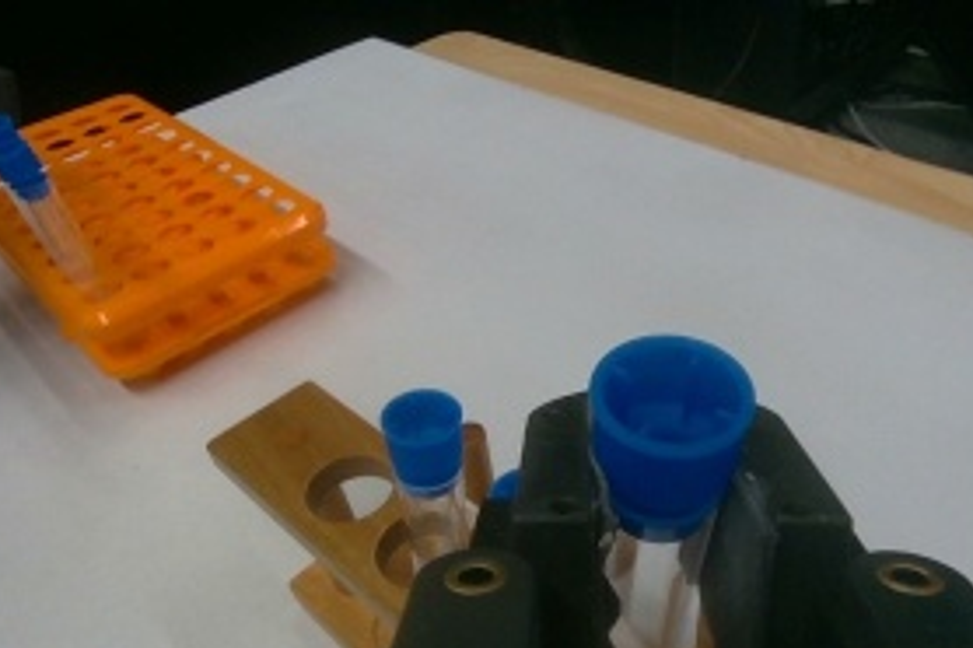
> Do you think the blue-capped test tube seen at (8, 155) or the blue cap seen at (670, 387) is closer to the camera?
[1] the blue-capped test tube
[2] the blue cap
2
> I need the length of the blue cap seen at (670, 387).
2.1 centimeters
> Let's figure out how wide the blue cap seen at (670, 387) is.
1.5 centimeters
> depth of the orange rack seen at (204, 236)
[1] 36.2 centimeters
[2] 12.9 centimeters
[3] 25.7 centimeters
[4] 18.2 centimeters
1
